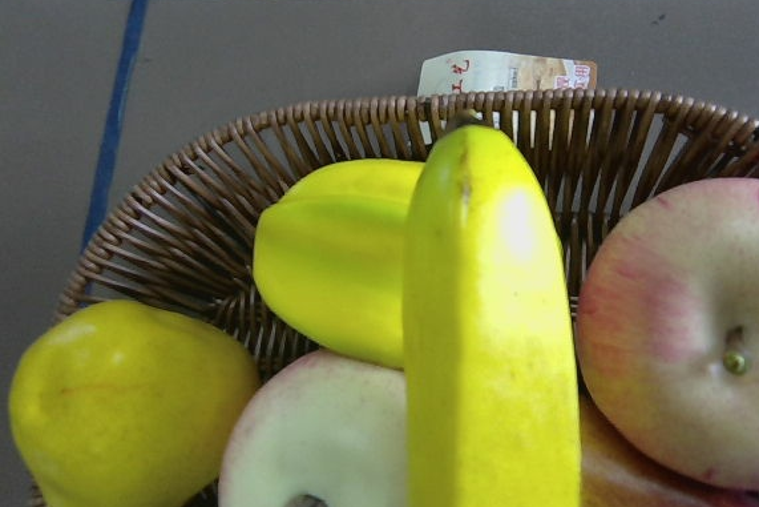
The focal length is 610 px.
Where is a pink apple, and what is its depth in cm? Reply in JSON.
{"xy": [713, 321], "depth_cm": 14.7}
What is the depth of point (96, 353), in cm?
18.5
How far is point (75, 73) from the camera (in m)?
0.30
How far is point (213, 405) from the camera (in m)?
0.20
